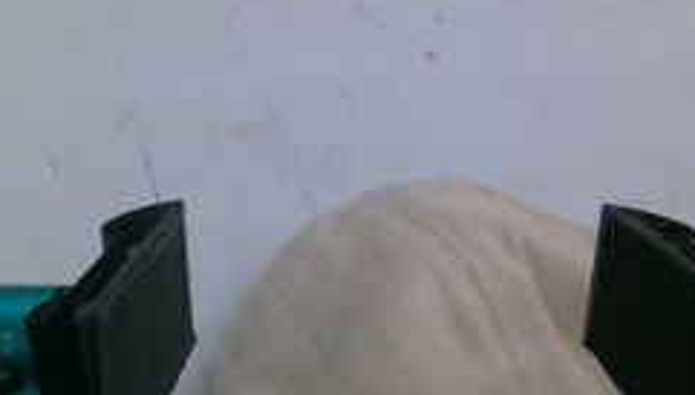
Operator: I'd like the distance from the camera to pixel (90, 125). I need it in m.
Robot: About 0.240 metres.
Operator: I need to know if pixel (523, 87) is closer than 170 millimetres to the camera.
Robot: Nope.
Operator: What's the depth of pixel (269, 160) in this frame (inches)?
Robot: About 9.6 inches.
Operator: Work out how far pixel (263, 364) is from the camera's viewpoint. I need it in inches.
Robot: About 6.1 inches.
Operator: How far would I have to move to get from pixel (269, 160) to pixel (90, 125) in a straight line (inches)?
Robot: About 2.8 inches.
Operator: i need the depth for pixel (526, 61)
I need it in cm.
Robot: About 32.4 centimetres.
